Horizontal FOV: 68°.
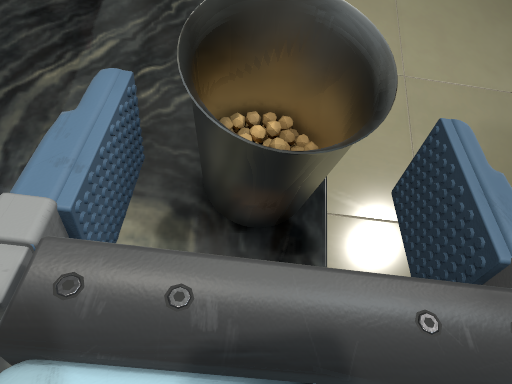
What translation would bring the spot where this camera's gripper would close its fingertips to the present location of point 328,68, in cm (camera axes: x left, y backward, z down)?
(-2.3, -3.1, -3.5)

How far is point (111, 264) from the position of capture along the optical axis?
64mm

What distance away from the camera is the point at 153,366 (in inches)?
2.23

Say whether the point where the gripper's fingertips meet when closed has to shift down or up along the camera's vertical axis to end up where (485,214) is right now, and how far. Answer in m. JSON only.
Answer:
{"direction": "down", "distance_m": 0.024}

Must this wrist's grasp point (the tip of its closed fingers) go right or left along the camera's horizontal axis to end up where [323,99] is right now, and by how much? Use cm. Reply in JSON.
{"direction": "right", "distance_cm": 2.3}

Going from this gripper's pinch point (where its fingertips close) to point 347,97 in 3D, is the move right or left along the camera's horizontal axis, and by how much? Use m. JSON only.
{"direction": "right", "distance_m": 0.030}

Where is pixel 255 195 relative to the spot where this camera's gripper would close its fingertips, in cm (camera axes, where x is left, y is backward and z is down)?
(0.9, -2.2, 1.9)

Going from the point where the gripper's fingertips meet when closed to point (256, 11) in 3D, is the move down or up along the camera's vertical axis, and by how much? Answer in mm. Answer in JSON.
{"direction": "up", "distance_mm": 52}

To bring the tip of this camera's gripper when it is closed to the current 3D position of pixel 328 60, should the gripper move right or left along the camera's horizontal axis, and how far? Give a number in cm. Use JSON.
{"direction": "right", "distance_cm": 2.2}

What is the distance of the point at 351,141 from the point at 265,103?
89 millimetres

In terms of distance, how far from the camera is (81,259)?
6.4cm

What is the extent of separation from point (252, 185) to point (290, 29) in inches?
2.63

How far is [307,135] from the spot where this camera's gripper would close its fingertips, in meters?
0.071

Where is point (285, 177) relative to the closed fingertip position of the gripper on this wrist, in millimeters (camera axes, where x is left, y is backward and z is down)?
(-2, -3, 13)

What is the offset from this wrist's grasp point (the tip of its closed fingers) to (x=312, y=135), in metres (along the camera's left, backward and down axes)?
(-0.021, -0.064, -0.011)

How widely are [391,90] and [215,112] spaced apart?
86mm

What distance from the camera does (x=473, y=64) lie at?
1509 millimetres

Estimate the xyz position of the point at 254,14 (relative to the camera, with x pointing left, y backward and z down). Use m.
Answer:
(0.001, -0.146, -0.069)

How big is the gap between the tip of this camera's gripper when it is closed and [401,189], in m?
0.049

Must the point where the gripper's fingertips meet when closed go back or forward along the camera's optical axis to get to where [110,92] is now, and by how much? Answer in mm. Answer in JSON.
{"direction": "back", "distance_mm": 26}
